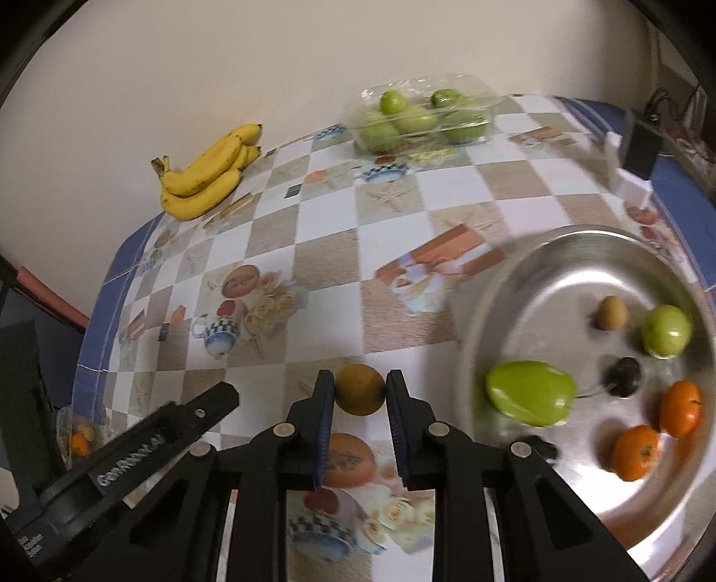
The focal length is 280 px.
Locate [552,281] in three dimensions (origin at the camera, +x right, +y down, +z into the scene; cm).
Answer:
(14.2, -1.9, 16.3)

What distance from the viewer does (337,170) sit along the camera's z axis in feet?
1.017

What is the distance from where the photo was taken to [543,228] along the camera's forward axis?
0.190m

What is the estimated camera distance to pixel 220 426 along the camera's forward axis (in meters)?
0.206

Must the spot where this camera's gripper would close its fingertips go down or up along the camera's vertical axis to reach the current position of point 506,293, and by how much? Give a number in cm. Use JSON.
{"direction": "up", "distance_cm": 4.5}

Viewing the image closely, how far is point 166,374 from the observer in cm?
25.7

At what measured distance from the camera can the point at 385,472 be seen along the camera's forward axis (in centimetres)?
15.4

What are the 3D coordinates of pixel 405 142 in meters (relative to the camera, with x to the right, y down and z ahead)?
(0.057, -0.195, 0.279)

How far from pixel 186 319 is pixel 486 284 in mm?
315

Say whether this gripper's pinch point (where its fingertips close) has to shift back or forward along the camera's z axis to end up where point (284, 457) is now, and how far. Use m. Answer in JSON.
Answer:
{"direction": "back", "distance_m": 0.060}

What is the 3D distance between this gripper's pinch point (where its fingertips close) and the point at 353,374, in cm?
0.5

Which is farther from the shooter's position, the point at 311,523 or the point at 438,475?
the point at 311,523

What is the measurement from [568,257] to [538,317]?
5.2 cm

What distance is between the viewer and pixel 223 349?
24.1cm

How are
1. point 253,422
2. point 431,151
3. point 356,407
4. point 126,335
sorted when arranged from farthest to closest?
point 126,335, point 431,151, point 253,422, point 356,407

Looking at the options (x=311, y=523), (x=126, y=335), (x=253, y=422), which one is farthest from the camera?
(x=126, y=335)

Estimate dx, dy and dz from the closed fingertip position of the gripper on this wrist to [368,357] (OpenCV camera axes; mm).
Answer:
(7, -1, 65)

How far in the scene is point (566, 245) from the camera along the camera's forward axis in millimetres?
151

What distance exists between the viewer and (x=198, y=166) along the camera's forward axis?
350mm

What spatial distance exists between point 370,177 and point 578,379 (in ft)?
0.909

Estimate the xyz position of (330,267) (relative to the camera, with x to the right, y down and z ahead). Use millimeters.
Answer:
(-24, -36, 243)

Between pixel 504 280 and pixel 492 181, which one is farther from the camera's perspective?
pixel 492 181

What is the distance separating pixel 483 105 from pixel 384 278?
0.741 feet

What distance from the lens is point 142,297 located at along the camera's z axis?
351 mm

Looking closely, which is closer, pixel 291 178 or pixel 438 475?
pixel 438 475

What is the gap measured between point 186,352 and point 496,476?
0.989 feet

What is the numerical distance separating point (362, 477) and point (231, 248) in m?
0.286
